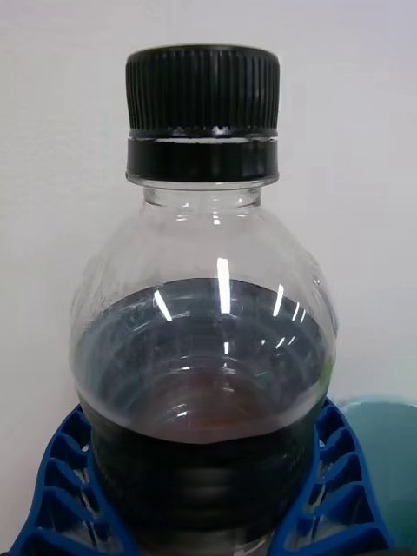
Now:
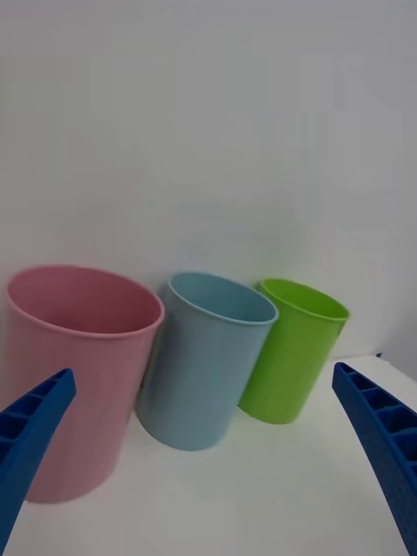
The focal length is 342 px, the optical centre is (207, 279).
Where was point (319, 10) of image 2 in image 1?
out of view
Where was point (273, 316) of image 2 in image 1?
out of view
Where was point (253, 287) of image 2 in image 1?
out of view
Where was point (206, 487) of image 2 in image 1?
out of view
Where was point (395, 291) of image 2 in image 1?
out of view
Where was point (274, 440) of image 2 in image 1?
out of view
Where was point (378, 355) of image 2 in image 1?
out of view
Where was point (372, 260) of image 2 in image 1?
out of view
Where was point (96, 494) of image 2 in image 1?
out of view
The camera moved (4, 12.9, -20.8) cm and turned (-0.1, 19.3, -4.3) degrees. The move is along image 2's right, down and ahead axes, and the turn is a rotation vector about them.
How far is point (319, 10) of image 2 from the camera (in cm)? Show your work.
Same point in image 1: out of view, so can't triangulate
Depth by eye ≈ 45.6 cm
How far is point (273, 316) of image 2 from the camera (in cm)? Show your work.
Same point in image 1: out of view, so can't triangulate
Depth by eye ≈ 48.8 cm
